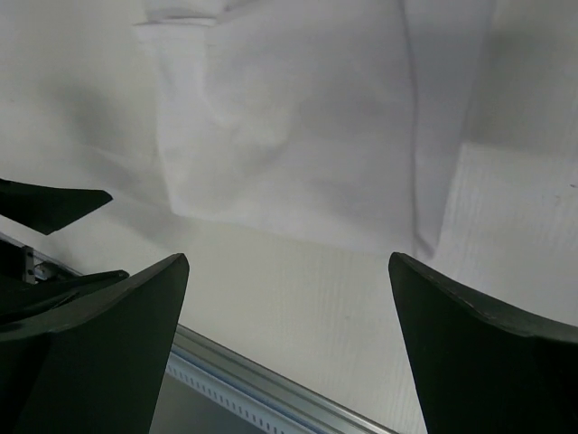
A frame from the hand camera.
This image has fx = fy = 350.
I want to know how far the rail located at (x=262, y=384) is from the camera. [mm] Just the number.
423

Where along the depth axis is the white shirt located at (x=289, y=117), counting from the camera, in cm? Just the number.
24.9

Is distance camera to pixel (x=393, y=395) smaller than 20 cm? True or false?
false

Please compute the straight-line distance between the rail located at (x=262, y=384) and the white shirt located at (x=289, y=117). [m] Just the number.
0.324

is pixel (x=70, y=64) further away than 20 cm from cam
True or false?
true

